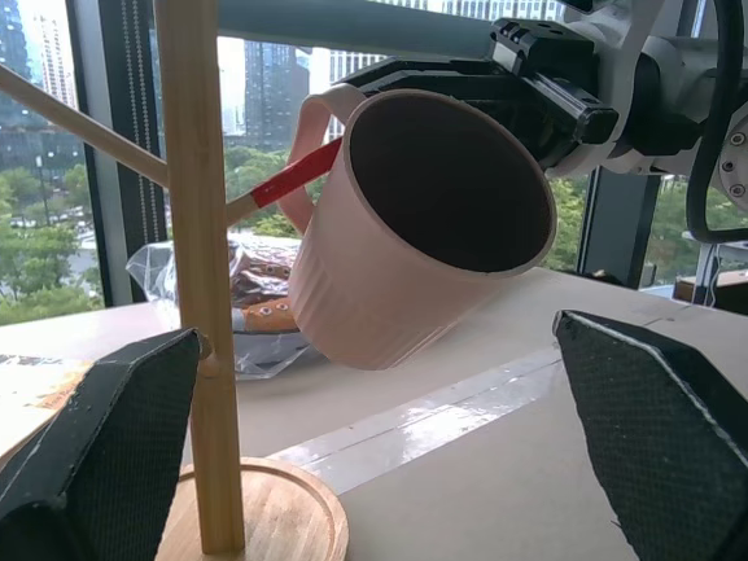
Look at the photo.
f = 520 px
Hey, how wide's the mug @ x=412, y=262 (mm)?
91 millimeters.
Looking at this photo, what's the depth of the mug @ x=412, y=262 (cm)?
14.2 centimeters.
